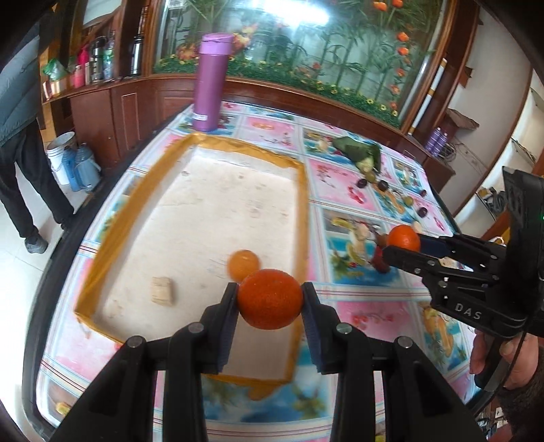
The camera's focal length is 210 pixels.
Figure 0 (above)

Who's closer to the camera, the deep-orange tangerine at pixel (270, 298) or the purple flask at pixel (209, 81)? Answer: The deep-orange tangerine.
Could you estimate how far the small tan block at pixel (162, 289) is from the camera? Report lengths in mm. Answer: 160 millimeters.
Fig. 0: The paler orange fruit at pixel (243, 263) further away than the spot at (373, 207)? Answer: No.
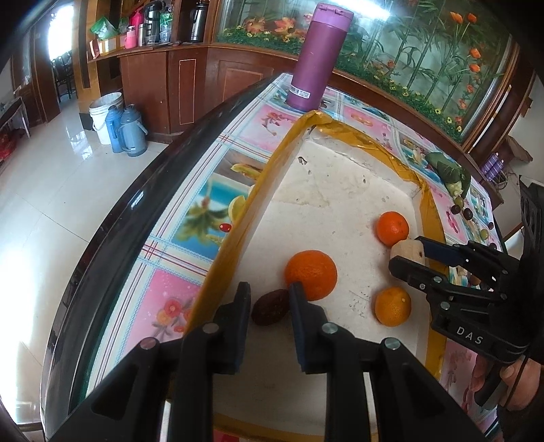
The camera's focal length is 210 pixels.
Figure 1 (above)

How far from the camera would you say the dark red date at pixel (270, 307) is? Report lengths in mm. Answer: 125 millimeters.
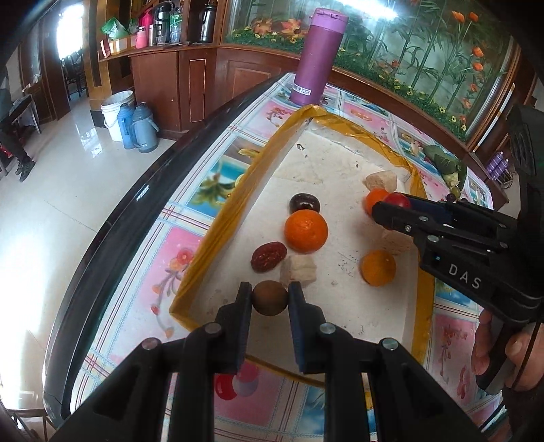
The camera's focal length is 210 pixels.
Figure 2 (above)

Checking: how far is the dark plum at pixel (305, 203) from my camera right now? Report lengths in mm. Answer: 182 millimeters.
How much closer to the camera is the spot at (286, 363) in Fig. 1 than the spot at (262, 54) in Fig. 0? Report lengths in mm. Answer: 790 millimeters.
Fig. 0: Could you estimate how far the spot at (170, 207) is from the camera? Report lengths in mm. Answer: 242 millimeters.
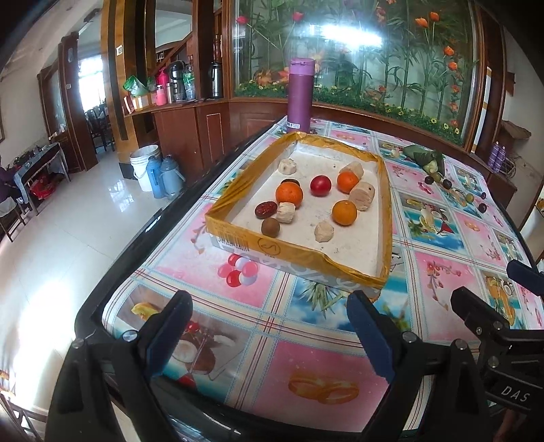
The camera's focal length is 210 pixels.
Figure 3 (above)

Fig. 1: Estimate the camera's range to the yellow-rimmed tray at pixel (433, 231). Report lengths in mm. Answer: 184 millimeters.
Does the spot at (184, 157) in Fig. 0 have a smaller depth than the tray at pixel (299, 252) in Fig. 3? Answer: No.
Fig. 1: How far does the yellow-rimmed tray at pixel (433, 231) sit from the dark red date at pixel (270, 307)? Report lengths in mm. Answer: 202 millimeters.
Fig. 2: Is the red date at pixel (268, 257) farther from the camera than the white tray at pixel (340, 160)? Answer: No.
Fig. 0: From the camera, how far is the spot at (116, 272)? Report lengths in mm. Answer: 168 millimeters.
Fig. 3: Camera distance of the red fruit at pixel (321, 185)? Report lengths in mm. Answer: 288 millimeters.
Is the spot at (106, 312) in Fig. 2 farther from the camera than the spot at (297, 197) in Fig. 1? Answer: No.
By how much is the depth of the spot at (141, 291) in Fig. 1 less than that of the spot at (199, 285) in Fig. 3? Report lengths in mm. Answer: 65 millimeters.
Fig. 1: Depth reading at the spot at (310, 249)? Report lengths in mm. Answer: 170 millimeters.
